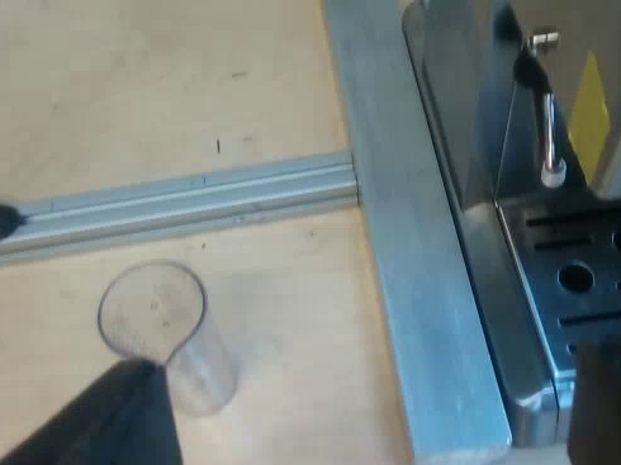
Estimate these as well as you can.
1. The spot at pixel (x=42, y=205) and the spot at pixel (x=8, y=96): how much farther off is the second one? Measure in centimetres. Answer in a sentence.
That's about 8.7 cm.
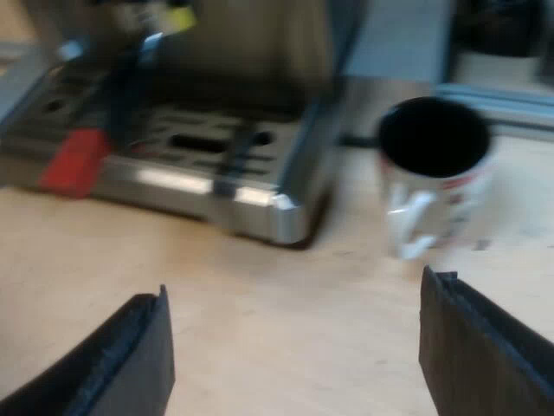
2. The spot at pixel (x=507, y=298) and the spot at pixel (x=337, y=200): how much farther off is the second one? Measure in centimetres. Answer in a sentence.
That's about 8.3 cm.
